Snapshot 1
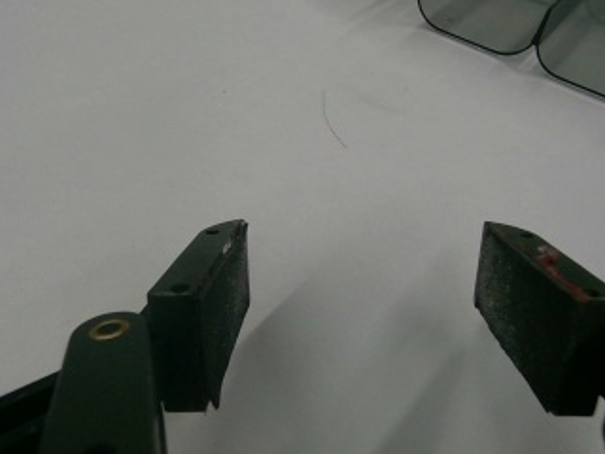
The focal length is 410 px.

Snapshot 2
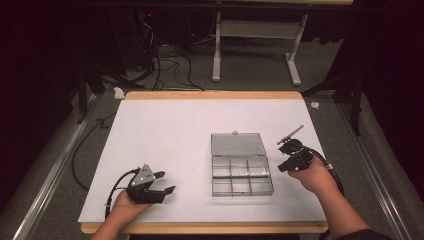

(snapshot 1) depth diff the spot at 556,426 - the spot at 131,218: -5 centimeters.
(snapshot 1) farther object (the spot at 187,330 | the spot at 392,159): The spot at 392,159.
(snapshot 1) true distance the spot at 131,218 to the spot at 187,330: 8 centimeters.
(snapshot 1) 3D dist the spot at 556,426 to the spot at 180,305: 9 centimeters.
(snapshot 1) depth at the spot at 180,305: 7 centimeters.
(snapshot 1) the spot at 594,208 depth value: 13 centimeters.
